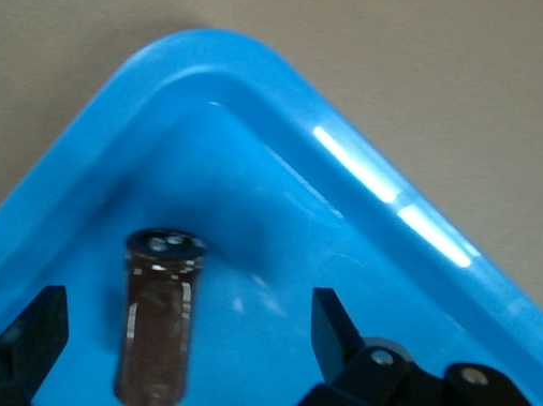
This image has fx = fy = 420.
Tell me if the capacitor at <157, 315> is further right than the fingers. nope
